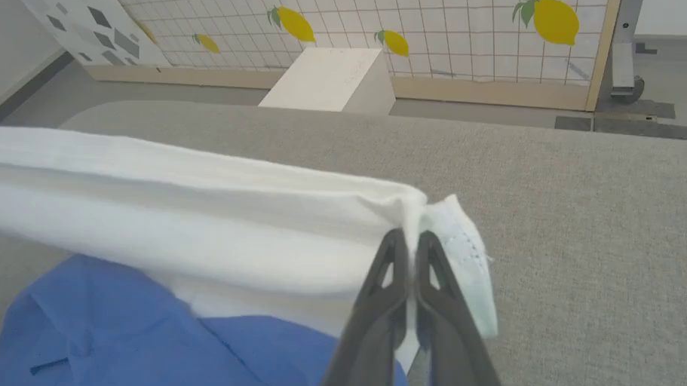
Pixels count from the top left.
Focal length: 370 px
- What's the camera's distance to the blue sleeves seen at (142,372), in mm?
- About 242mm.
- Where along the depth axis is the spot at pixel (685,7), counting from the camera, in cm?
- It's roughly 66.7cm from the lens.
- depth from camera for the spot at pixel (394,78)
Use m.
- About 0.951m from the camera.
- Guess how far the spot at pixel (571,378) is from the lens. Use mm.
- The spot at pixel (571,378) sits about 174mm away.
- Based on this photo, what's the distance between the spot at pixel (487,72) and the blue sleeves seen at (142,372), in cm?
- About 81.3cm apart.
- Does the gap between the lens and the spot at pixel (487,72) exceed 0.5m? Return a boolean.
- true
